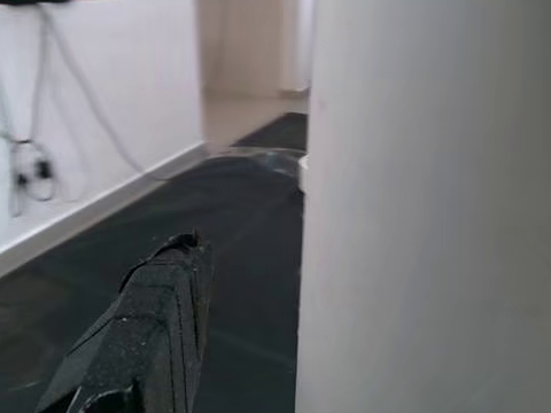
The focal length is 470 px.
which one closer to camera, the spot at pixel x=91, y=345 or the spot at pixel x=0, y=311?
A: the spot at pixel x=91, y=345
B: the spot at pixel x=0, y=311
A
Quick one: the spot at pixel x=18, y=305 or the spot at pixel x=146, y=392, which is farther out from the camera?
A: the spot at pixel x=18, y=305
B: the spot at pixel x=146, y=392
A
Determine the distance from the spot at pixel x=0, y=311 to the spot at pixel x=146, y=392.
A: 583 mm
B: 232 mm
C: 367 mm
C
